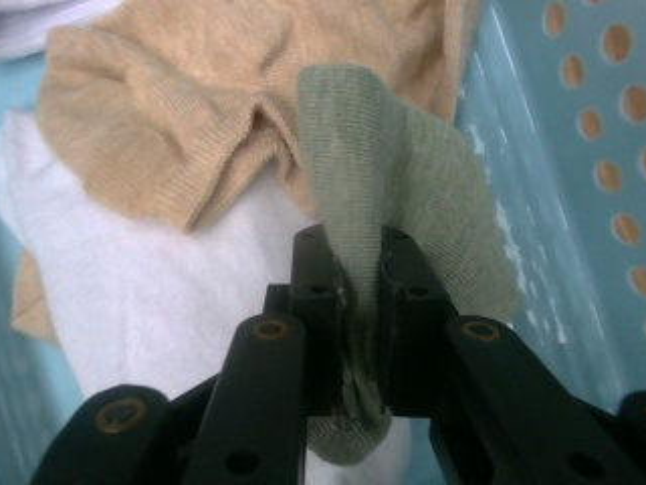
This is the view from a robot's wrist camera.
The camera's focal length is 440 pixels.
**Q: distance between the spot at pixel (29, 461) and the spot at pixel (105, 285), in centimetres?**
about 7.0 centimetres

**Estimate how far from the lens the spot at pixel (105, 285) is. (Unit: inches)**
about 4.3 inches

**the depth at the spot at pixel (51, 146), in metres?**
about 0.115 metres

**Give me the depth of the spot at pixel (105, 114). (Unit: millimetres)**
about 115 millimetres

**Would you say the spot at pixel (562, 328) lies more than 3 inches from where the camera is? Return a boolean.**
true

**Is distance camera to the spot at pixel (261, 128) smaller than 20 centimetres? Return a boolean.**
true

